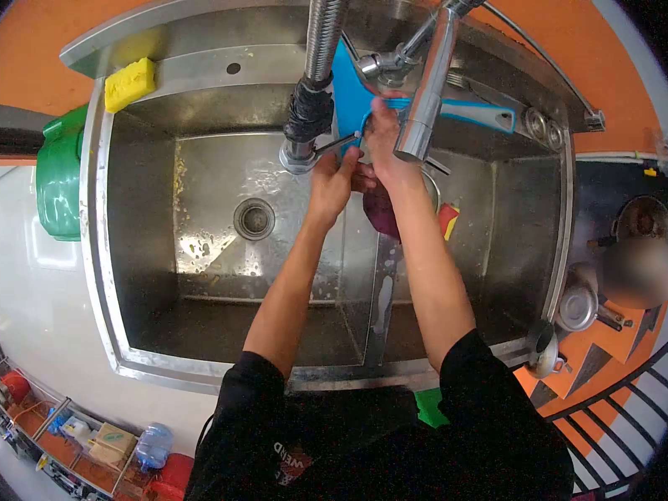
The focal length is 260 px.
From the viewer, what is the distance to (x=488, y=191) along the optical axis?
76.0 cm

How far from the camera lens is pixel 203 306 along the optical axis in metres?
0.70

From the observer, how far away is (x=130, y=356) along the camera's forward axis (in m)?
0.39

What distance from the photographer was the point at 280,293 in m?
0.32

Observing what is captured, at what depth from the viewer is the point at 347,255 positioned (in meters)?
0.71

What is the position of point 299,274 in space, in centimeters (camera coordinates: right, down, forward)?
(-4.5, 3.0, 32.9)

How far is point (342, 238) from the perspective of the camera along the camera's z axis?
71.4 centimetres

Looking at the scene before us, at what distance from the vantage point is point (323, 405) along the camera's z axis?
0.45 metres

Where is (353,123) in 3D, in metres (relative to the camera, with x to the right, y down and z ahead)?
(0.029, -0.178, 0.327)

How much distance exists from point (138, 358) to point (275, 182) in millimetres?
565

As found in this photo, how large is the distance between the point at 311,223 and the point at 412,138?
18.9 centimetres

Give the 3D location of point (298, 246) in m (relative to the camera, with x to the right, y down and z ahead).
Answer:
(-0.046, -0.005, 0.332)

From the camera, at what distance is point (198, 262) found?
2.223ft

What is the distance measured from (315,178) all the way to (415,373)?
18.02 inches

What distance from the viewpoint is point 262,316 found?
0.31 m
